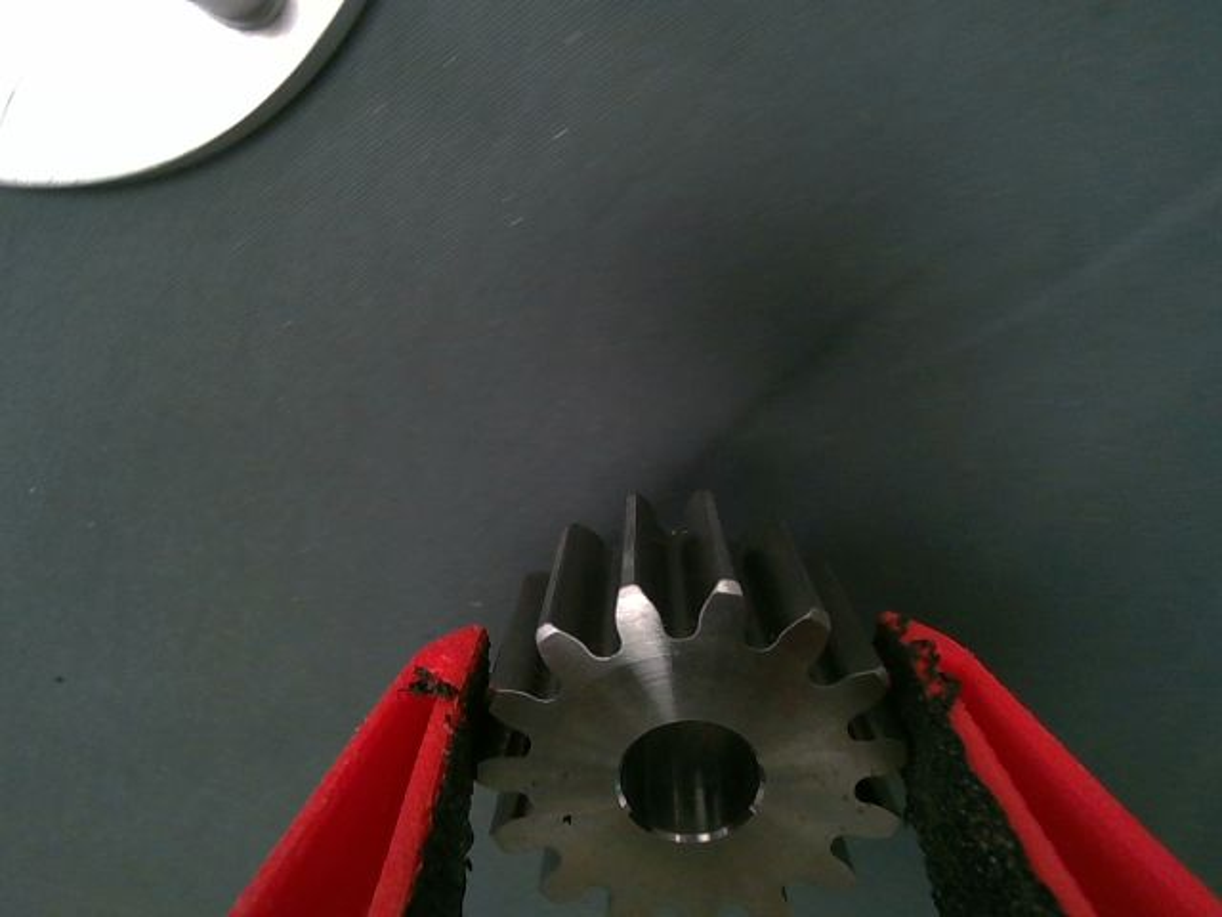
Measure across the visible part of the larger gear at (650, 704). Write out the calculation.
True span ≈ 4.1 cm
Edges: (493, 704), (873, 704)
Span in the image = 873 - 493 = 380 px
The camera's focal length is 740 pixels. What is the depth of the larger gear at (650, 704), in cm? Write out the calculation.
Distance from the camera = focal length * true span / span in the image = 740 * 4.1 / 380 = 8.0 cm
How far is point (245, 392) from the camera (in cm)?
13.7
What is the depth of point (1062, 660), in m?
0.158
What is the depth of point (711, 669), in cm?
7.7
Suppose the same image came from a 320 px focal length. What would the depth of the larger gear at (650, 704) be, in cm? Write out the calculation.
Distance from the camera = focal length * true span / span in the image = 320 * 4.1 / 380 = 3.5 cm
